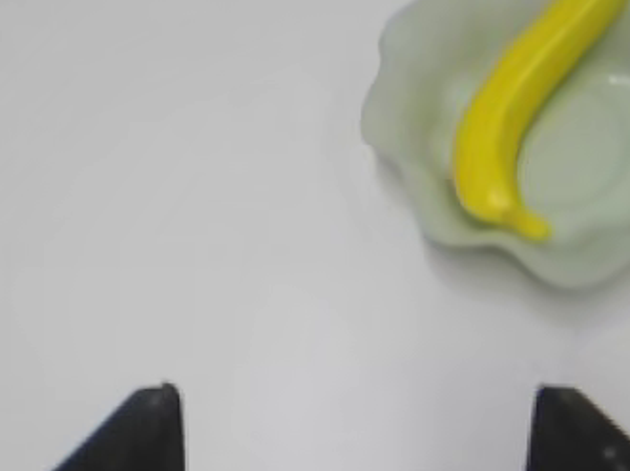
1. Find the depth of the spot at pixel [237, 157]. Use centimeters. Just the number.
57.7
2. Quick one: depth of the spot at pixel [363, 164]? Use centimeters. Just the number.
56.4
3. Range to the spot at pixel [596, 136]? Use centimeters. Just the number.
55.1
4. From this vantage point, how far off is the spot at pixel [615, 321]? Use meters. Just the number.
0.508
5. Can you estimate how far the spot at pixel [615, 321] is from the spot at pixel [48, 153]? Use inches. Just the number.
14.0
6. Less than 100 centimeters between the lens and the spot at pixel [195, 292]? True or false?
true
